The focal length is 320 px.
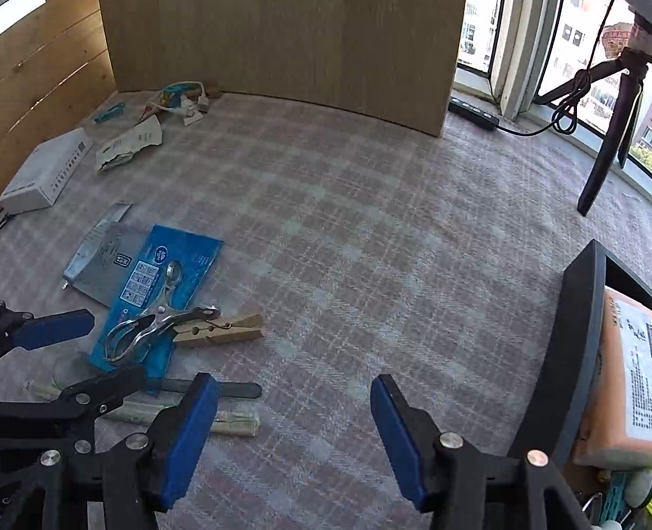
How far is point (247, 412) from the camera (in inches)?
6.45

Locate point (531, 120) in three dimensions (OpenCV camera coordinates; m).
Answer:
(0.268, -0.191, 0.313)

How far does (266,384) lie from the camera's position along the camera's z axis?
0.174 metres

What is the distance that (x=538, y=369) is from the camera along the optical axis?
170 mm

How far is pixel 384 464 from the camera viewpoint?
0.487 feet

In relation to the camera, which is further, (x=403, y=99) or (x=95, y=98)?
(x=95, y=98)

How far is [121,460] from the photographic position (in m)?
0.055

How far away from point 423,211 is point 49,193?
0.413m

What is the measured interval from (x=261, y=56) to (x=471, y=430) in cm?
39.9

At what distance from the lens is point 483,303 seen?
0.646 ft

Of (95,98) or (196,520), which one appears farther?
(95,98)

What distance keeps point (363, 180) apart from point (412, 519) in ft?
0.807

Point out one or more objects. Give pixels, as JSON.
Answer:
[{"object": "orange pack", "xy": [632, 381]}]

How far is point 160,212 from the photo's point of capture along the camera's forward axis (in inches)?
9.91

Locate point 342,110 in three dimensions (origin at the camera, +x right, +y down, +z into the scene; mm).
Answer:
(21, -168, 316)

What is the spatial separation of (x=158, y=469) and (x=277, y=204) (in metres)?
0.213

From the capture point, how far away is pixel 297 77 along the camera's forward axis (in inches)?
12.12

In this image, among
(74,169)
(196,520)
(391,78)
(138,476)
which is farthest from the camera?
(74,169)
